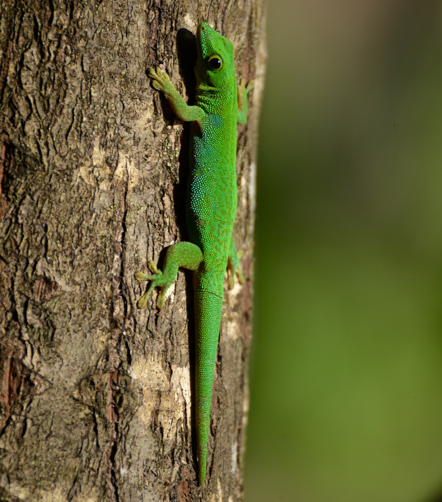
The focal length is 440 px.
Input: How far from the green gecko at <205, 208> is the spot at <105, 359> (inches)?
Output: Just about 2.0 in.
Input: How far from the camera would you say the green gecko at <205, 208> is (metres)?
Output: Roughly 0.130 m from the viewpoint.
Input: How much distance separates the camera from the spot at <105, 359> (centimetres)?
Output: Estimated at 11.0 cm.
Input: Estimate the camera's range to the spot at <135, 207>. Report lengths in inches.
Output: The spot at <135, 207> sits about 4.6 in away.
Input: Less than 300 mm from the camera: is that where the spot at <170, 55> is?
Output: yep
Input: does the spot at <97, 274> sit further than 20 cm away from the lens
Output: nope
